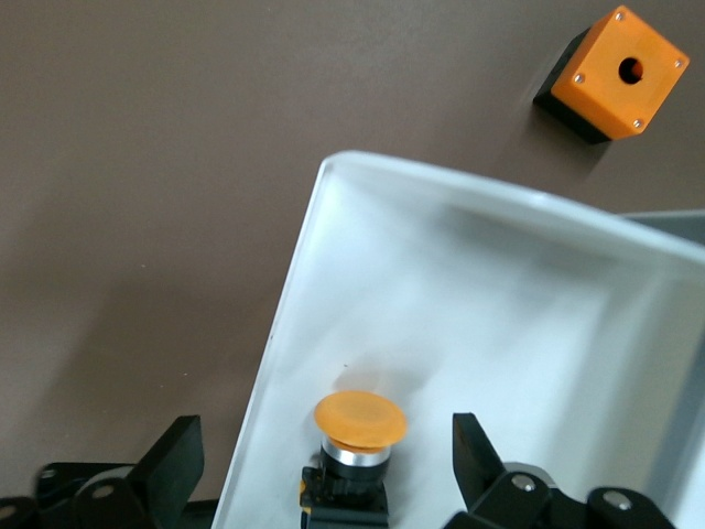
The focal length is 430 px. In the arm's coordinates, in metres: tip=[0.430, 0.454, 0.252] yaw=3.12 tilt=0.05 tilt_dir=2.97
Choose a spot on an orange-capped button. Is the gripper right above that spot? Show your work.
Orange-capped button: pixel (360, 420)
Where the gripper would land: (327, 416)
Gap right in the picture: about 0.013 m
Gap up in the picture: about -0.002 m
Picture right, in the arm's axes = (cos(yaw), sin(yaw)) = (cos(3.12), sin(3.12)) = (-1.000, 0.022)
Picture up, in the arm's axes = (-sin(yaw), cos(yaw)) = (-0.022, -1.000)
Move = gap right * picture right + gap up * picture up = 0.013 * (-1.000, 0.022) + (-0.002) * (-0.022, -1.000) = (-0.013, 0.002) m
Goal = tip + move = (0.430, 0.454) + (-0.013, 0.002) = (0.417, 0.456) m
Distance to move = sqrt((-0.013)^2 + 0.002^2) = 0.013 m
Lined up (within 0.02 m)? 0.013 < 0.02, so yes
